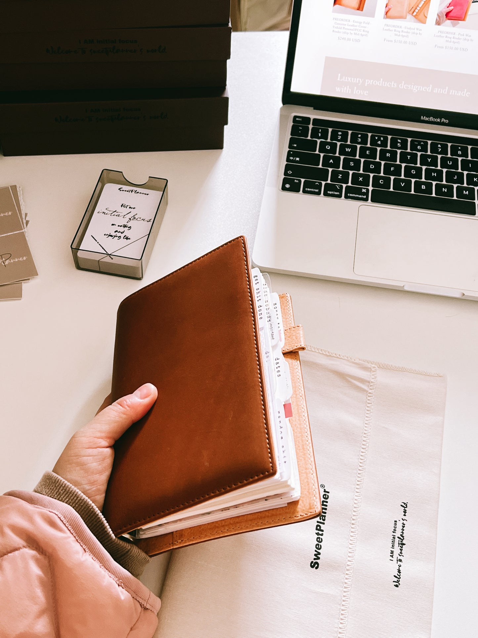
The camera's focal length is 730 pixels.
**Is the distance from the camera to the brown leather planner cover at pixel (192, 390) greater than the distance to the surface at (195, 91)? (yes/no)**
no

**Is the distance from the camera to the beige ribbed sweater cuff greater than the distance to the white card with script text? (yes/no)**
no

**Is the distance from the camera to the surface at (392, 268) greater than the distance to the surface at (333, 533)? (yes/no)**
yes

